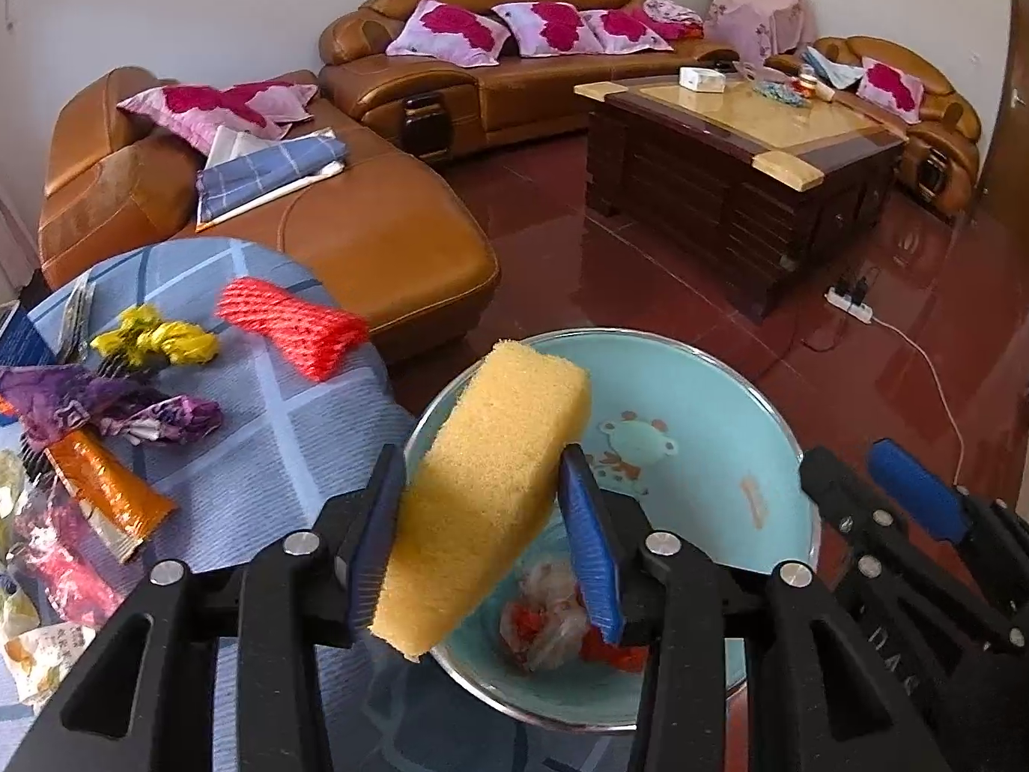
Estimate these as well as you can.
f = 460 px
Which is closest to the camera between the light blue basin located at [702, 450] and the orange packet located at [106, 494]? the orange packet
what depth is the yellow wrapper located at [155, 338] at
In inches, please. about 9.9in
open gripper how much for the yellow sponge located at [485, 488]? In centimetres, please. about 3.6cm
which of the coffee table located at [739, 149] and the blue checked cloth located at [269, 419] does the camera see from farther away the coffee table
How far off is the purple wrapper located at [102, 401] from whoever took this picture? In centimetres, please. about 19.9cm
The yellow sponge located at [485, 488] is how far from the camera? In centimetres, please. about 10.9cm
